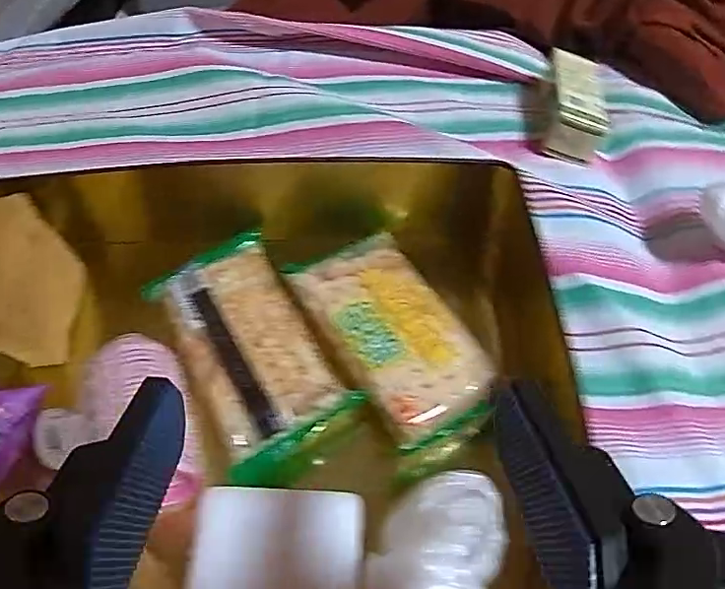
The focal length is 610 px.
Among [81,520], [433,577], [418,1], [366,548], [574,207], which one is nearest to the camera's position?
[81,520]

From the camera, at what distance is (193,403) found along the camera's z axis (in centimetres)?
24.9

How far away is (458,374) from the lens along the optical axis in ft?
0.76

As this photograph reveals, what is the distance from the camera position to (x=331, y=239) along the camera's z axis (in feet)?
0.99

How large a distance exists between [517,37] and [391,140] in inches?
6.44

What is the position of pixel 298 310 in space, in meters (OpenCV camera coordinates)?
(-0.028, 0.007, 0.263)

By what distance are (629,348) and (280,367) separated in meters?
0.15

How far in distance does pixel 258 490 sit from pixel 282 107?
0.25 m

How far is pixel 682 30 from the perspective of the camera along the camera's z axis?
1.164 ft

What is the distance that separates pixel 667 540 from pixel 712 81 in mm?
387

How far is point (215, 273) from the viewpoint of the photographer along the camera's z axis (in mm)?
267

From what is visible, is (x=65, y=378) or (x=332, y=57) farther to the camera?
(x=332, y=57)

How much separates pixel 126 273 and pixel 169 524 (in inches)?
5.35

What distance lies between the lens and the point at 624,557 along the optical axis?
7.2cm

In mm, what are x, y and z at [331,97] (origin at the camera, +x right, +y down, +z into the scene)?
(-19, -124, 368)

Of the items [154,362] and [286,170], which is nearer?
[154,362]

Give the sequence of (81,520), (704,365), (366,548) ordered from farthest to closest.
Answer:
(704,365) → (366,548) → (81,520)

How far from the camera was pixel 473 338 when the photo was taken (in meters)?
0.24

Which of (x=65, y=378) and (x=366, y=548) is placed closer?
(x=366, y=548)

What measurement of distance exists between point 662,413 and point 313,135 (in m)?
0.24

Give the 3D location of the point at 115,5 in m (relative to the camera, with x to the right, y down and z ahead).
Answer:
(-0.409, -0.470, 0.857)

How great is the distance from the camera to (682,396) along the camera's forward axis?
241mm

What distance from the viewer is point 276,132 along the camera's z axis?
0.35 meters
